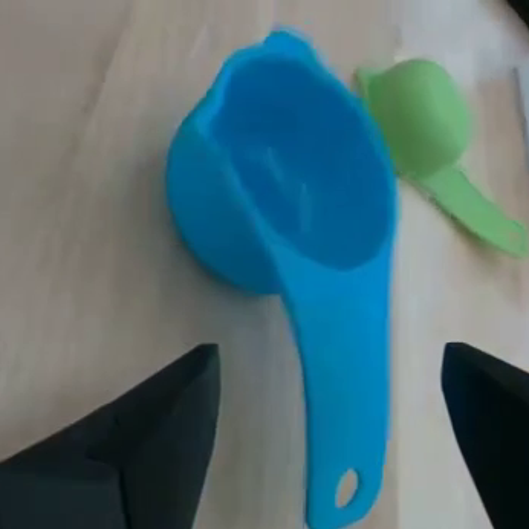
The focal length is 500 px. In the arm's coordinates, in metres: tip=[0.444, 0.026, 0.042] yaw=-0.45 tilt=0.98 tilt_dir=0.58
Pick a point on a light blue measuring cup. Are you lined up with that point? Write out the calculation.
Light blue measuring cup: pixel (288, 184)
Where the gripper would land if lowered vertically: (303, 370)
Error right in the picture ≈ 0.016 m (measured parallel to the ground, though from here the point appears left of the landing spot)
Error up in the picture ≈ 0.074 m
Picture right, in the arm's axes = (cos(yaw), sin(yaw)) = (cos(-0.45), sin(-0.45)) = (0.900, -0.435)
Picture up, in the arm's axes = (-sin(yaw), cos(yaw)) = (0.435, 0.900)
Move = error right × picture right + error up × picture up = 0.016 × (0.900, -0.435) + 0.074 × (0.435, 0.900) = (0.047, 0.060) m
Goal = tip + move = (0.444, 0.026) + (0.047, 0.060) = (0.491, 0.086) m
Distance to move = √(0.047² + 0.060²) = 0.076 m
Lined up (within 0.02 m)? 0.076 ≥ 0.02, so no
